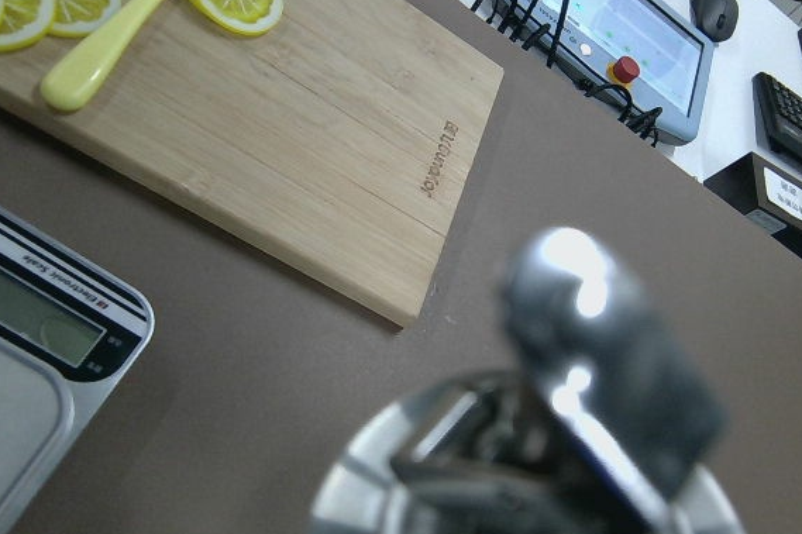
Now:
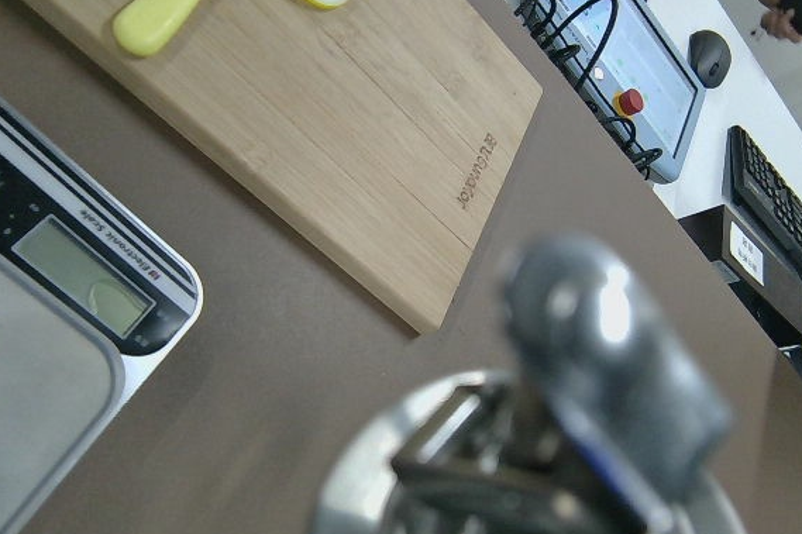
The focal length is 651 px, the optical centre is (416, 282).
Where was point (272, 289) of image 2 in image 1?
[236, 305]
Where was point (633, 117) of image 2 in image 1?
[631, 84]
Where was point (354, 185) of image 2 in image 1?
[305, 192]
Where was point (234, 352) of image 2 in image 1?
[203, 370]
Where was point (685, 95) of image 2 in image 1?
[691, 52]
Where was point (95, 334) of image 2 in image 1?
[40, 365]
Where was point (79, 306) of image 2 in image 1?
[30, 343]
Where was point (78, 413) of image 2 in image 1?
[28, 439]
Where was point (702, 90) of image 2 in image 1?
[710, 44]
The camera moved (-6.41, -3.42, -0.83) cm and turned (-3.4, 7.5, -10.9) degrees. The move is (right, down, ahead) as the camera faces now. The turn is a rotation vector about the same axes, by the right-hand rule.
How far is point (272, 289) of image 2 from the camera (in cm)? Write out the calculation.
Match in image 1: (236, 305)
Lens distortion: small
With the camera's turn undone = (236, 305) rotated by (3.4, -7.5, 10.9) degrees = (143, 222)
Disparity in x = 143 - 272 = -129 px
Pixels from centre = 143 - 416 = -273 px
Depth = (focal length * move right - pixels from centre * move ahead) / disparity = (651 * (-6.41) - (-273) * (-0.83)) / (-129) = (-4172.91 - 226.59) / (-129) = -4399.5 / (-129) = 34.1 cm
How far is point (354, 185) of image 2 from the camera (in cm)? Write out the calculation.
Match in image 1: (305, 192)
Lens distortion: small
With the camera's turn undone = (305, 192) rotated by (3.4, -7.5, 10.9) degrees = (237, 121)
Disparity in x = 237 - 354 = -117 px
Pixels from centre = 237 - 416 = -179 px
Depth = (focal length * move right - pixels from centre * move ahead) / disparity = (651 * (-6.41) - (-179) * (-0.83)) / (-117) = (-4172.91 - 148.57) / (-117) = -4321.48 / (-117) = 36.9 cm
